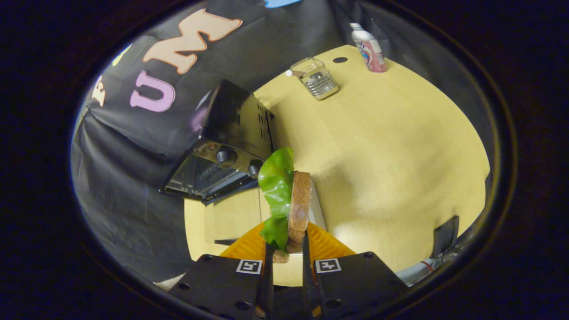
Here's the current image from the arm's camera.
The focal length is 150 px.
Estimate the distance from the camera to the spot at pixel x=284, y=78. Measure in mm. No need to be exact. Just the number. 487
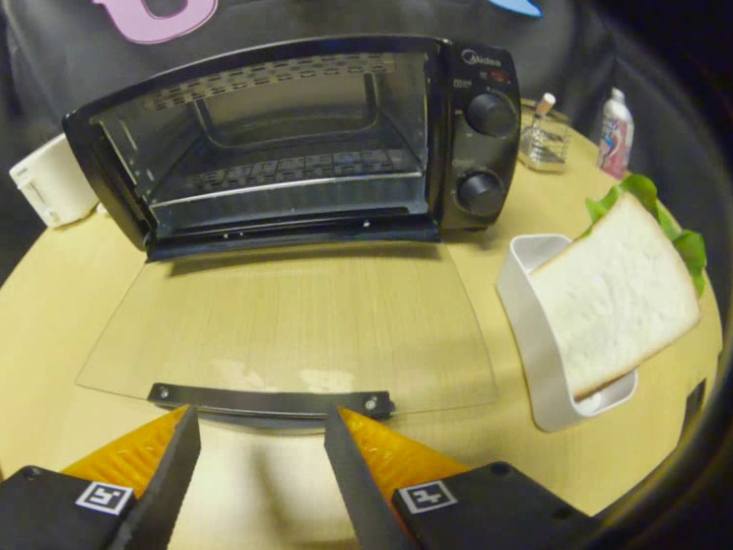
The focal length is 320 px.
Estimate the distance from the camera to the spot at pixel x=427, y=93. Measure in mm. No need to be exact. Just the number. 190
